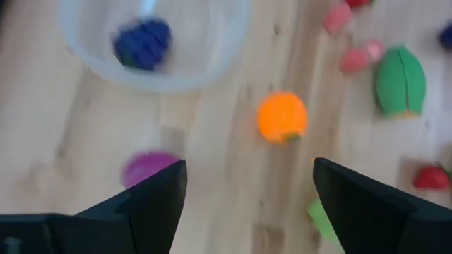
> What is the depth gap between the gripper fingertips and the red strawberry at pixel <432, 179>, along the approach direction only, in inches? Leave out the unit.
5.3
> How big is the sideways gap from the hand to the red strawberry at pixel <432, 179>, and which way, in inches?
9.1 right
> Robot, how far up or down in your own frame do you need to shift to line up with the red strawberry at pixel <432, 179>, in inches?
3.6 down
